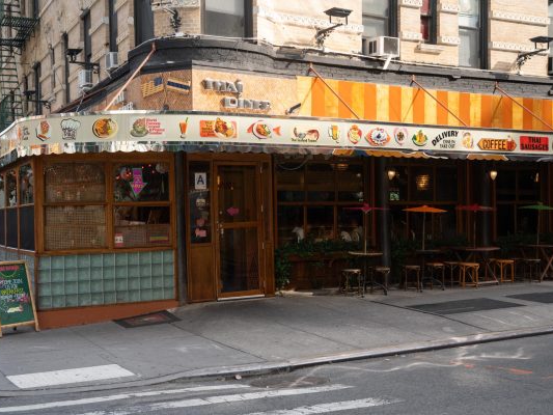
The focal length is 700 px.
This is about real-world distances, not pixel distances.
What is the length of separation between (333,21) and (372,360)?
761 centimetres

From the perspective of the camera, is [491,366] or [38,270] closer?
[491,366]

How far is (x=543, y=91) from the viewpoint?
658 inches

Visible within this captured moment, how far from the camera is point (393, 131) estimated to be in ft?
40.9

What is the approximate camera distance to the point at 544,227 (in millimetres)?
17781

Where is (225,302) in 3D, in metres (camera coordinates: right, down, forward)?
(-0.96, 1.79, 13.10)

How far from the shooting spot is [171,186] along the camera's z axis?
41.5ft

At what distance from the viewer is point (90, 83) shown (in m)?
16.4

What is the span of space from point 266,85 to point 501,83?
6.27 metres

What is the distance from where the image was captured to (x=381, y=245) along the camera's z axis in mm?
14900

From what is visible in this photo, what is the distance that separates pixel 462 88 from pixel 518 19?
2.49 meters

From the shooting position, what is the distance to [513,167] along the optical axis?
17.5 m

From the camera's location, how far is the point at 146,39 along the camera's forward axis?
1345 centimetres

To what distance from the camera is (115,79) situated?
14451 mm

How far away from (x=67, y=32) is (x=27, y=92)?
425 cm

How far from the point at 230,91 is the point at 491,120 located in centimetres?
670

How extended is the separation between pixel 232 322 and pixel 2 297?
376 cm

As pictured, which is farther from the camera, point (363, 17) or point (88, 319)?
point (363, 17)

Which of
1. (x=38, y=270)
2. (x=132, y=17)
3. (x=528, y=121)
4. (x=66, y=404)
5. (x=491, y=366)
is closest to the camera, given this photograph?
(x=66, y=404)

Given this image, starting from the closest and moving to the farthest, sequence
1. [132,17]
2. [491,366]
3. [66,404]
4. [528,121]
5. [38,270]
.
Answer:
[66,404] < [491,366] < [38,270] < [132,17] < [528,121]

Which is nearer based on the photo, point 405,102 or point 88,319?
point 88,319

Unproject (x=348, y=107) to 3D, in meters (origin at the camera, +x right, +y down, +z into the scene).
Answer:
(1.35, -1.89, 13.18)

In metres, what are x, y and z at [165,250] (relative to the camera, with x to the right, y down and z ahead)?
(-2.01, 0.78, 12.59)
